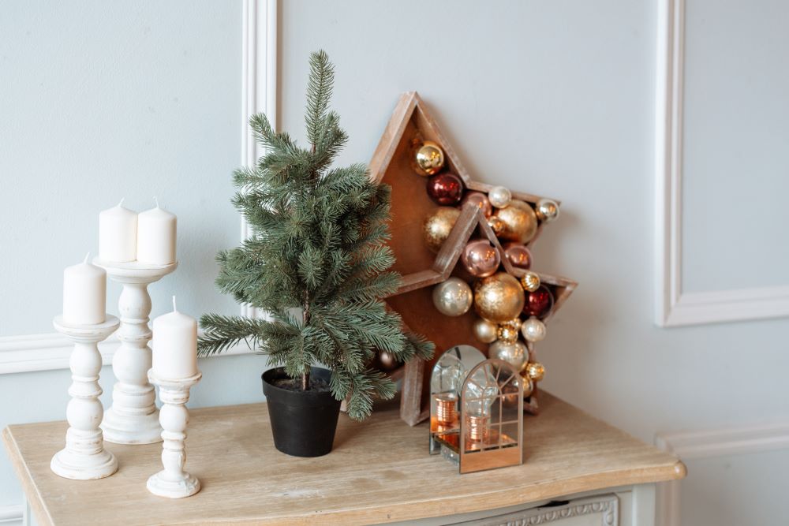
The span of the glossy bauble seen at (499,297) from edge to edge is 0.08 meters.
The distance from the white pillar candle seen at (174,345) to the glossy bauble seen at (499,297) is 0.58 meters.
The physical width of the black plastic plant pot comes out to 0.10 meters.
